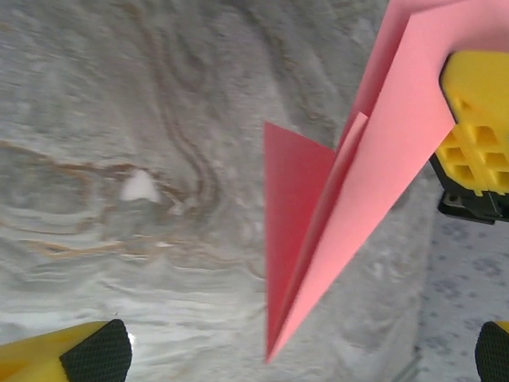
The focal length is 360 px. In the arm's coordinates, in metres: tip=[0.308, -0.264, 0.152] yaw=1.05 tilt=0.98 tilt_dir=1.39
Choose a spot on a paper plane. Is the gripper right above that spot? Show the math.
Paper plane: pixel (365, 196)
Where the gripper would land: (70, 251)
Gap right in the image ≈ 0.039 m
Gap up in the image ≈ 0.033 m
Image right, in the arm's axes = (cos(yaw), sin(yaw)) = (cos(1.05), sin(1.05)) = (0.498, 0.867)
Image up, in the arm's axes = (-sin(yaw), cos(yaw)) = (-0.867, 0.498)
Move = gap right × image right + gap up × image up = 0.039 × (0.498, 0.867) + 0.033 × (-0.867, 0.498) = (-0.009, 0.050) m
Target = tip + move = (0.308, -0.264) + (-0.009, 0.050) = (0.299, -0.214) m
Length of the move = √((-0.009)² + 0.050²) = 0.051 m
Lined up (within 0.02 m)? 0.051 ≥ 0.02, so no
